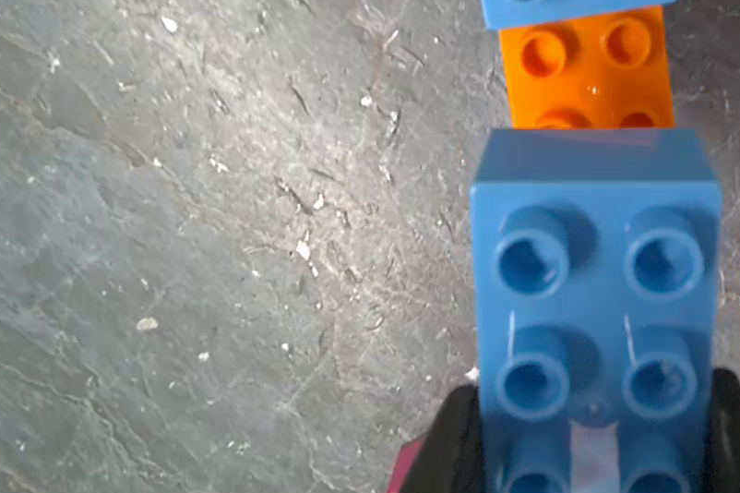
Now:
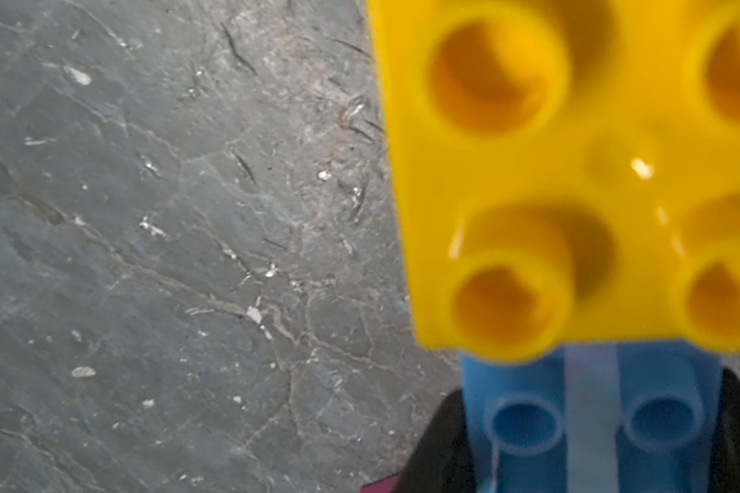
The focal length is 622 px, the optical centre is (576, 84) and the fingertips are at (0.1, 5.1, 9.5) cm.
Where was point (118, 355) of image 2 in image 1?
[180, 303]
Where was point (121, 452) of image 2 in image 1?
[174, 417]
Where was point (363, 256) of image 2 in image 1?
[399, 180]
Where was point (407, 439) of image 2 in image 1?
[443, 385]
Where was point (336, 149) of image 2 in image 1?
[375, 75]
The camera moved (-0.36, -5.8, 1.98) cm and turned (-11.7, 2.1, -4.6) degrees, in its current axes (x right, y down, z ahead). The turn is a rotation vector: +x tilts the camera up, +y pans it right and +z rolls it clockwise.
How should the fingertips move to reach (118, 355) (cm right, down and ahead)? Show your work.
Match in image 1: (180, 303)
Lens distortion: small
With the camera's turn undone = (180, 303) rotated by (11.7, -2.1, 4.6) degrees = (155, 140)
Shift in y = 140 − 355 = -215 px
Pixels from centre = 140 − 84 = 56 px
Depth = (focal length × move down − pixels from centre × move ahead) / shift = (622 × (-5.8) − 56 × 1.98) / (-215) = (-3607.6 − 110.88) / (-215) = -3718.48 / (-215) = 17.3 cm
Right of the camera ≈ -12.8 cm
Down from the camera ≈ 7.1 cm
Offset = (right, down, depth) − fingertips = (-12.8, 7.1, 17.3) − (0.1, 5.1, 9.5) = (-12.9, 2.0, 7.8) cm
Would the fingertips close on that exact spot? no
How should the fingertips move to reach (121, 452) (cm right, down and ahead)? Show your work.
Match in image 1: (174, 417)
Lens distortion: small
With the camera's turn undone = (174, 417) rotated by (11.7, -2.1, 4.6) degrees = (154, 243)
Shift in y = 243 − 452 = -209 px
Pixels from centre = 243 − 84 = 159 px
Depth = (focal length × move down − pixels from centre × move ahead) / shift = (622 × (-5.8) − 159 × 1.98) / (-209) = (-3607.6 − 314.82) / (-209) = -3922.42 / (-209) = 18.8 cm
Right of the camera ≈ -13.8 cm
Down from the camera ≈ 10.5 cm
Offset = (right, down, depth) − fingertips = (-13.8, 10.5, 18.8) − (0.1, 5.1, 9.5) = (-13.9, 5.4, 9.3) cm
Would the fingertips close on that exact spot? no
